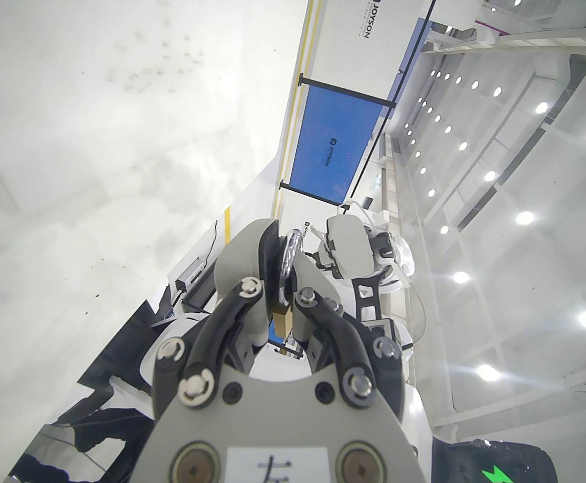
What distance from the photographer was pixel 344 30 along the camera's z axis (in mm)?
2152

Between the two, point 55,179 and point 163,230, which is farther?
point 163,230

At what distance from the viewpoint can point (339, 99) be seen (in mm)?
2567

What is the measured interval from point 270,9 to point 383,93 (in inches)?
106.20

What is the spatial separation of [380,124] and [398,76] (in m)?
0.517

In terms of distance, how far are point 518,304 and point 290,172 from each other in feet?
24.701

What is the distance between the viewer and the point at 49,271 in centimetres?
17.1

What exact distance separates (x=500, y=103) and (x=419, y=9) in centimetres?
759.6

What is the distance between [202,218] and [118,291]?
7.22 inches

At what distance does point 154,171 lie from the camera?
0.804 ft

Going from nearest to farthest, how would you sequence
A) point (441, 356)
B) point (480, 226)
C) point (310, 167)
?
point (310, 167), point (441, 356), point (480, 226)

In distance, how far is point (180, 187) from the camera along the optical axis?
0.304 metres

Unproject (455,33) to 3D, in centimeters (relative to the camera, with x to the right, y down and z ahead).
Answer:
(632.7, -775.0, 725.4)

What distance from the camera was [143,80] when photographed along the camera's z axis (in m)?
0.182

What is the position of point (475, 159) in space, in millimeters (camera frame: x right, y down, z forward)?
(6562, -2814, 7170)

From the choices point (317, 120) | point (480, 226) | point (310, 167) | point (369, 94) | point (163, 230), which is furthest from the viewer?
point (480, 226)

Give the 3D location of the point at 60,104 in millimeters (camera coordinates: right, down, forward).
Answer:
(-151, -92, 133)

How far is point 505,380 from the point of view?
5414 mm

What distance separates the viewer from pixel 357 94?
8.111ft

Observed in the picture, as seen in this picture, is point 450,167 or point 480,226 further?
point 450,167

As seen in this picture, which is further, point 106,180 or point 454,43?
point 454,43

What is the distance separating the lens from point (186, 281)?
1.678 metres

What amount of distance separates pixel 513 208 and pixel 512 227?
1.851 feet
